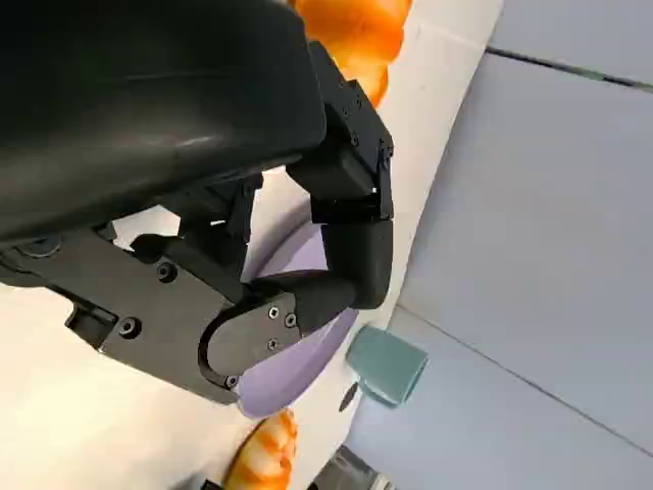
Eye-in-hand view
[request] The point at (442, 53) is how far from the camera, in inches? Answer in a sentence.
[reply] The point at (442, 53) lies at roughly 15.7 inches from the camera.
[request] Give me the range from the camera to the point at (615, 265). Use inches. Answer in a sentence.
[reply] The estimated depth of the point at (615, 265) from the camera is 18.9 inches.
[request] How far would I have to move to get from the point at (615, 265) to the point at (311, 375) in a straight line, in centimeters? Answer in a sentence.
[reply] The distance separating the point at (615, 265) and the point at (311, 375) is roughly 38.6 centimeters.
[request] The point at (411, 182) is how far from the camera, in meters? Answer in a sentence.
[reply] The point at (411, 182) appears at a camera distance of 0.499 meters.
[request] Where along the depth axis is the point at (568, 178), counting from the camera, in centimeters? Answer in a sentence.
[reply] The point at (568, 178) appears at a camera distance of 48.6 centimeters.
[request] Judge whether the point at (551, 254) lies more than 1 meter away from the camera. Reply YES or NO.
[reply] NO
